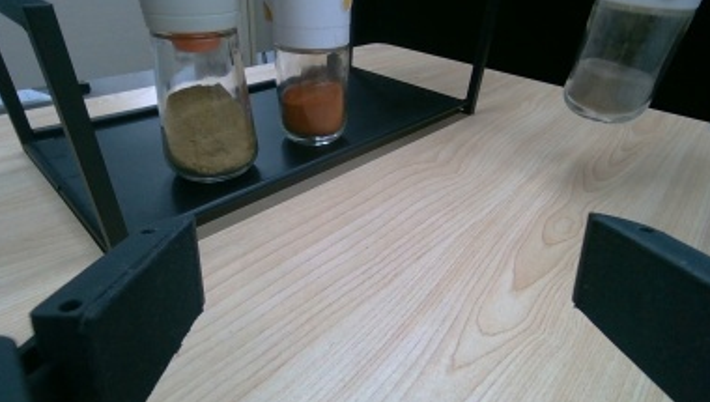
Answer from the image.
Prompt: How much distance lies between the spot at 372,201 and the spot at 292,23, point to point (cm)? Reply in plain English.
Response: Measured point to point, the spot at 372,201 and the spot at 292,23 are 14.9 cm apart.

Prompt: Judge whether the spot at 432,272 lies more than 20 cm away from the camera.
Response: yes

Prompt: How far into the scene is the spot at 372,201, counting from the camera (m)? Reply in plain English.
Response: From where the picture was taken, the spot at 372,201 is about 0.312 m away.

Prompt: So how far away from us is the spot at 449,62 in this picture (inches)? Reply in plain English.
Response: The z-distance from the camera to the spot at 449,62 is 27.3 in.

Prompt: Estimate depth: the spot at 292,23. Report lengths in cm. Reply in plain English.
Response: From where the picture was taken, the spot at 292,23 is about 31.1 cm away.

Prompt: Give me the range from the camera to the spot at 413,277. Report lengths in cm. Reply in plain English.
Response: The estimated depth of the spot at 413,277 from the camera is 24.4 cm.

